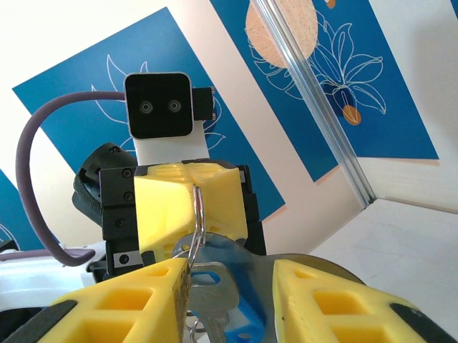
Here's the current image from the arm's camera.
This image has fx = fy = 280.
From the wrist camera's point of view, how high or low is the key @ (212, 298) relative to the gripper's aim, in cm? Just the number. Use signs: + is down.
1.0
